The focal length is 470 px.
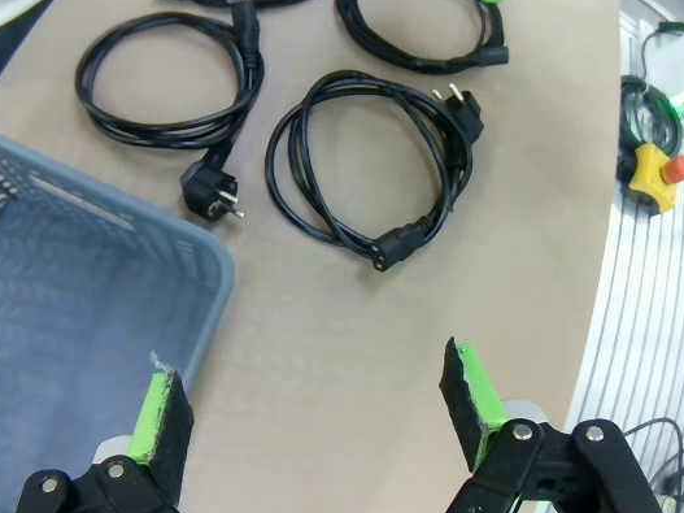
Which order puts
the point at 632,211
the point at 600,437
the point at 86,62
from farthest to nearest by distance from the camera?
1. the point at 632,211
2. the point at 86,62
3. the point at 600,437

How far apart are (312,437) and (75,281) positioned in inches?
8.44

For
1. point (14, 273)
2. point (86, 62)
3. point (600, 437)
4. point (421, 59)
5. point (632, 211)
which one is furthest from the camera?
point (632, 211)

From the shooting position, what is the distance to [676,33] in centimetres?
67.1

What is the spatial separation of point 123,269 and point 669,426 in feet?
2.460

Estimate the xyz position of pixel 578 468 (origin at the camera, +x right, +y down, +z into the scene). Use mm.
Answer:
(53, 47, 88)

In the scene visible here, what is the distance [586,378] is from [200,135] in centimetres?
53.4

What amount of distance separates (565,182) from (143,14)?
433mm

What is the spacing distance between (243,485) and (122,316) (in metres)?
0.154

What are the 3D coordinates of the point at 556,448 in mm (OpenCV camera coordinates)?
(50, 44, 95)

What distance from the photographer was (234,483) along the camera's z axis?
1.035ft

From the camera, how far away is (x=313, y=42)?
0.396m

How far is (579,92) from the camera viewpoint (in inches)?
17.77

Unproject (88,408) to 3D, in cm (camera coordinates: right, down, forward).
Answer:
(-18.8, 11.4, 30.3)

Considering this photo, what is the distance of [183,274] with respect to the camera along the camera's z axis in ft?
1.097

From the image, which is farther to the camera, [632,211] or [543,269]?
[632,211]

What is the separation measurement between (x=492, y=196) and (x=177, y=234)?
28.1 centimetres

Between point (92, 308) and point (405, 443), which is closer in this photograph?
point (92, 308)

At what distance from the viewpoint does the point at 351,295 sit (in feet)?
1.180

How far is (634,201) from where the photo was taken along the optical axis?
0.619 meters

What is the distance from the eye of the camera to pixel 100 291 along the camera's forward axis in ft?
1.054

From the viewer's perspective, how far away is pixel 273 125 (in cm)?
37.4

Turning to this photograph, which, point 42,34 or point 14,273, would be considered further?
point 42,34
